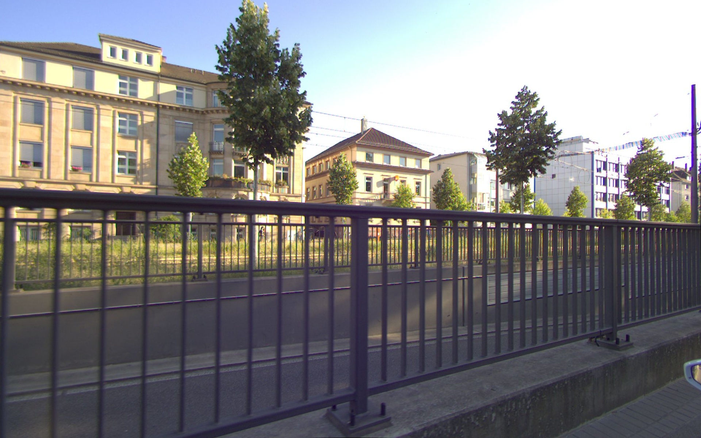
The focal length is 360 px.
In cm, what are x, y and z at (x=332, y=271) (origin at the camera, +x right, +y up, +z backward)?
(-44, -101, -755)

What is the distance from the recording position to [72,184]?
109ft

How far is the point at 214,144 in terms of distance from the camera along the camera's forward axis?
38583 millimetres

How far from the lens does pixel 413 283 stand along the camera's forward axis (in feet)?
27.9

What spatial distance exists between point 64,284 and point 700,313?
28.5 feet

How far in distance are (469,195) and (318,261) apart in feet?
147

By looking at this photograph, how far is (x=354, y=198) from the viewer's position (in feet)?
157

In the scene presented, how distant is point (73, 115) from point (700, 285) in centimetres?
4304

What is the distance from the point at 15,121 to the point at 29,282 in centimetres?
3662

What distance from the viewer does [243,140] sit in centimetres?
803

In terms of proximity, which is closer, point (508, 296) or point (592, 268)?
point (592, 268)

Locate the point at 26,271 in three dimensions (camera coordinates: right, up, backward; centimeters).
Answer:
(-495, -73, -544)

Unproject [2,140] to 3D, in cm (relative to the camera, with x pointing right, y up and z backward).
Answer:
(-3000, 666, -3075)

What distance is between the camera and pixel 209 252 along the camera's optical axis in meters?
17.2

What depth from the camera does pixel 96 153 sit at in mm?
34040

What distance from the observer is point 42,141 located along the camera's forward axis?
3212 cm

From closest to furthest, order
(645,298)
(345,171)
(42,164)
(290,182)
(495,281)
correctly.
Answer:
(645,298) < (495,281) < (345,171) < (42,164) < (290,182)

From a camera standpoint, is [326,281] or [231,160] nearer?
[326,281]

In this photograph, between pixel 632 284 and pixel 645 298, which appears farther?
pixel 645 298

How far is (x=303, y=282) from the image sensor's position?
7104 millimetres

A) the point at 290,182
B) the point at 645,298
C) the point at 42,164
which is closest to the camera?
the point at 645,298

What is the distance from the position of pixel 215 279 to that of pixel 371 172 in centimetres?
4384

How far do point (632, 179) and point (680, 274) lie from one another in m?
18.4
